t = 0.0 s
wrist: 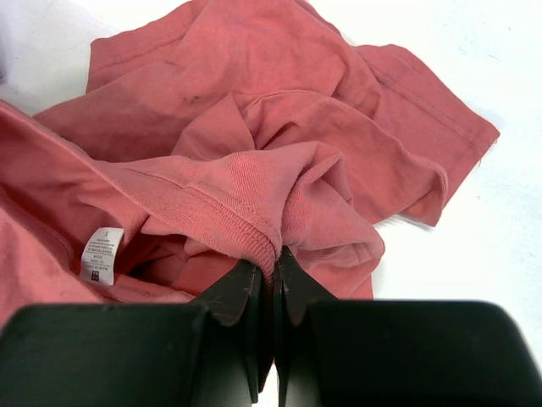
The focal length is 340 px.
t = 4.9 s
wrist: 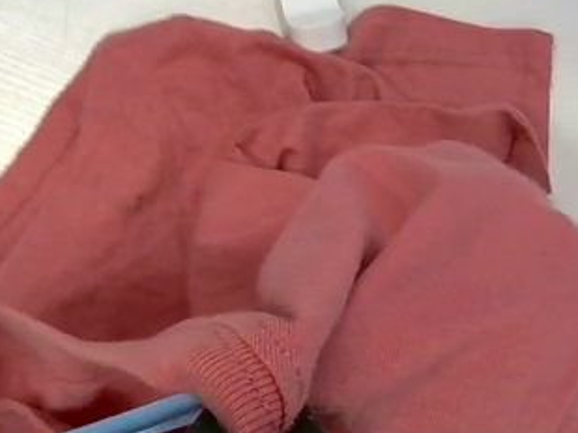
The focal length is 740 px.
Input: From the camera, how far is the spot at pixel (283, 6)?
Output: 0.389 m
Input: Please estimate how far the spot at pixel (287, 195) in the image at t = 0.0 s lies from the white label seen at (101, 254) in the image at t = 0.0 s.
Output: 0.113 m
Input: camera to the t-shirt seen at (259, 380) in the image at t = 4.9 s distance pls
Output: 0.111 m
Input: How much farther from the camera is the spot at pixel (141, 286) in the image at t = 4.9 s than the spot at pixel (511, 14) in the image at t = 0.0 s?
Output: 0.101 m
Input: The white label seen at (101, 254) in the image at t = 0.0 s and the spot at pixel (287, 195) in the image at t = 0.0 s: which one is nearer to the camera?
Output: The spot at pixel (287, 195) in the image at t = 0.0 s
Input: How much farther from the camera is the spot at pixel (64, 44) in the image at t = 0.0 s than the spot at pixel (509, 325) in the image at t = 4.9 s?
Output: 0.073 m
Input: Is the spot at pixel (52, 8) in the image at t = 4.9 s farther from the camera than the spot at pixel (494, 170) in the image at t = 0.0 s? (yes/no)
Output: Yes
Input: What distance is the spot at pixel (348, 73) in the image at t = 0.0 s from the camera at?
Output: 0.241 m
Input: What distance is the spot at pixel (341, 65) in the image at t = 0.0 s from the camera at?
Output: 0.240 m
